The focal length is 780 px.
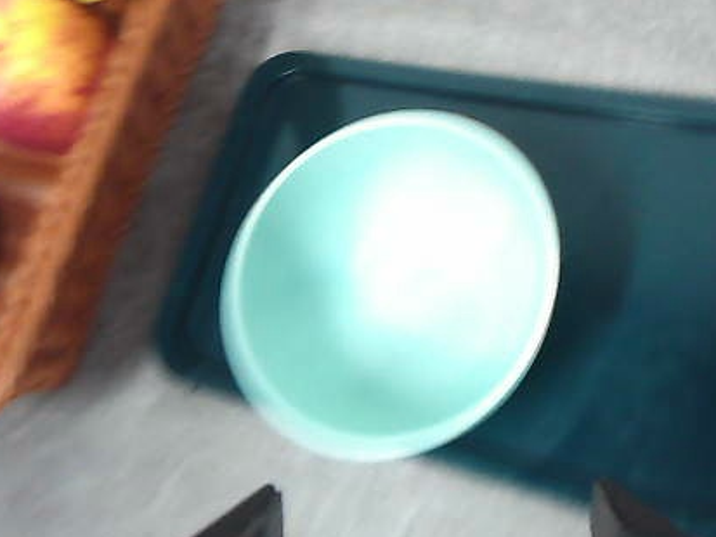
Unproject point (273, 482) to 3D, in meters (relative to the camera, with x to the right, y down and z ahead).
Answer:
(-0.035, 0.089, 0.326)

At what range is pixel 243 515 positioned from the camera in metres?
0.109

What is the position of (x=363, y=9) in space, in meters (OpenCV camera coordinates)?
(0.003, -0.123, 0.383)

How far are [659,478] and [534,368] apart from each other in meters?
0.061

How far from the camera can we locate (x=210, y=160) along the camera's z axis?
0.390m

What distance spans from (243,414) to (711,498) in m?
0.192

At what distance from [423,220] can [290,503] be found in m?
0.129

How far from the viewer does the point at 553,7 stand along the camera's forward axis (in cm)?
34.4

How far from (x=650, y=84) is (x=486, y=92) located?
6.8 centimetres

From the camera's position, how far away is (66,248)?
325 millimetres

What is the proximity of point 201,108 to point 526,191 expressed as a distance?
0.202 m

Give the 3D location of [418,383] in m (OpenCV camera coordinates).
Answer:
(0.023, 0.044, 0.296)

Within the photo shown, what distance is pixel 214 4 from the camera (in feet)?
1.342

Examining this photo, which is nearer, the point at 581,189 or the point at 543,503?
the point at 543,503

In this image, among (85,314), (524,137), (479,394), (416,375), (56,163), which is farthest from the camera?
(56,163)

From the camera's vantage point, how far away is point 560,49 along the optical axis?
13.23 inches

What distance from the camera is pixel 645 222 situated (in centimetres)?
29.6

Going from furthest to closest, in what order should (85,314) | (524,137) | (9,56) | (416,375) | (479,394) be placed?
(85,314) > (9,56) > (524,137) > (416,375) > (479,394)

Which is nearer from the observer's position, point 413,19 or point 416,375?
point 416,375

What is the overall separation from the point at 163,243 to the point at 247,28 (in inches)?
4.56

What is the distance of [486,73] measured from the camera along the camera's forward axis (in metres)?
0.345

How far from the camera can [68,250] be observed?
1.073ft

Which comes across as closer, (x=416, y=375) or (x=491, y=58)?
(x=416, y=375)
